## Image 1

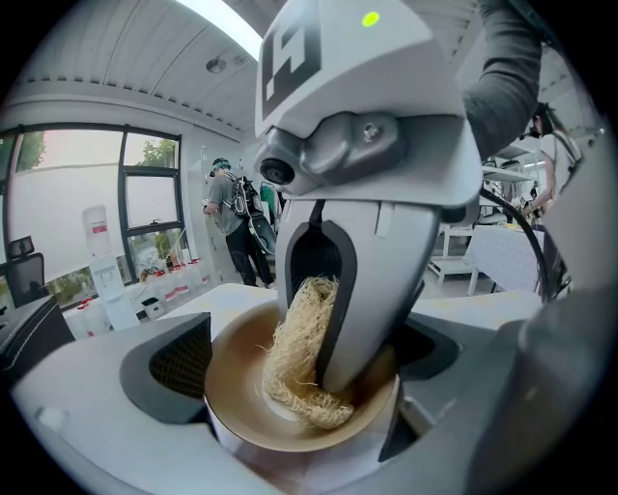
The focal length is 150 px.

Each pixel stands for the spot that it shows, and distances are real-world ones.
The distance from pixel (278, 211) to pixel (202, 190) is 1.87 m.
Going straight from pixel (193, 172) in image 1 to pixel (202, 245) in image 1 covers 1.06 m.
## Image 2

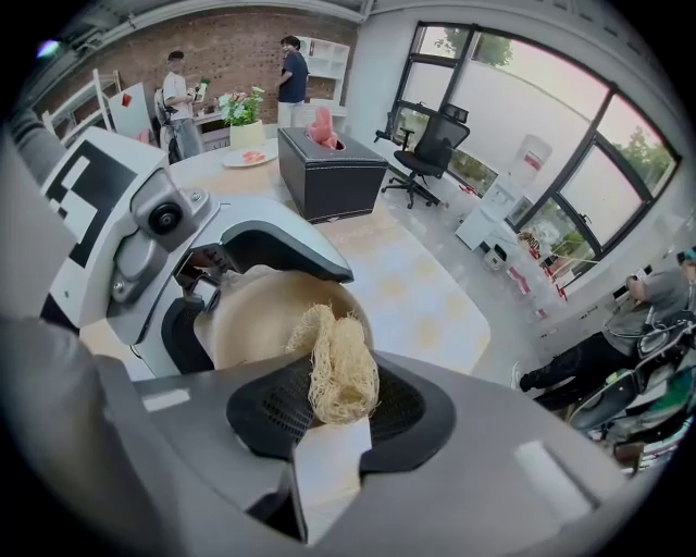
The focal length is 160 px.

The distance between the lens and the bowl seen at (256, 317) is 0.13 m.
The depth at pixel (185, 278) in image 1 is 1.59 m.
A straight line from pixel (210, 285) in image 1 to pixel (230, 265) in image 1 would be 0.43 m long.
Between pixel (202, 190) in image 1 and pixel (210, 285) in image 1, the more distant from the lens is pixel (210, 285) in image 1.
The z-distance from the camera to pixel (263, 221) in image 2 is 0.10 m.
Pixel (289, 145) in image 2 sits 0.21 m from the camera.
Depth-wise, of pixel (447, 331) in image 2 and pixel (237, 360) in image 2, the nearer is pixel (237, 360) in image 2.
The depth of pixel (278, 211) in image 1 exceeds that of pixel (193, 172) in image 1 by 1.70 m.
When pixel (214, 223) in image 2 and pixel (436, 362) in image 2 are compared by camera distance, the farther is pixel (436, 362) in image 2.
